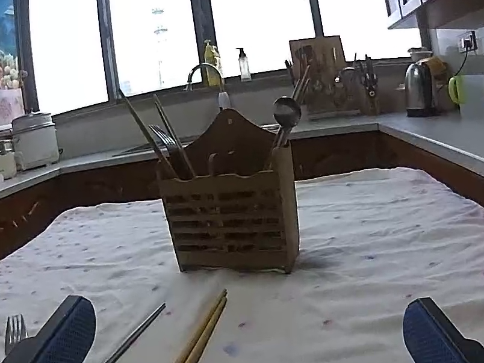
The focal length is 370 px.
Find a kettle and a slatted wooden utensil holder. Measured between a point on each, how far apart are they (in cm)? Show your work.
Kettle: at (421, 105), depth ≈ 138.1 cm
Slatted wooden utensil holder: at (233, 216), depth ≈ 41.2 cm
Gap across the image ≈ 82.6 cm
Depth gap = 138.1 − 41.2 = 96.9 cm
Total distance = √(gap across the image² + depth gap²) = √(82.6² + 96.9²) = 127.3 cm
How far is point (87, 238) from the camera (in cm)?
62.8
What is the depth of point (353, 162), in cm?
144.2
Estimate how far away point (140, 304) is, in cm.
37.4
